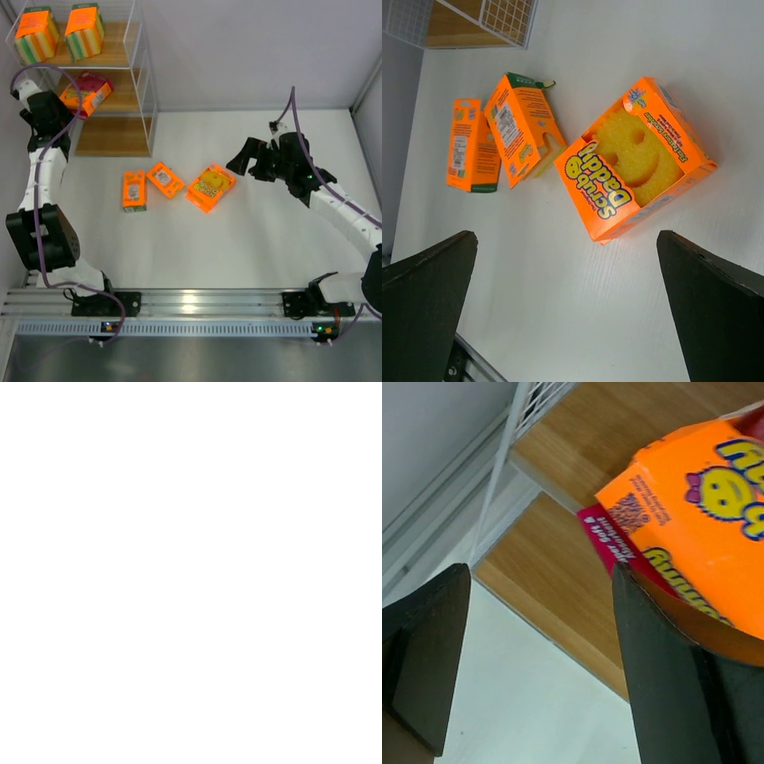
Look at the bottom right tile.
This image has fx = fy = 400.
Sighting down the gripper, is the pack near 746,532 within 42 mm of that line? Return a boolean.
false

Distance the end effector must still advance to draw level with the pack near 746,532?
6 mm

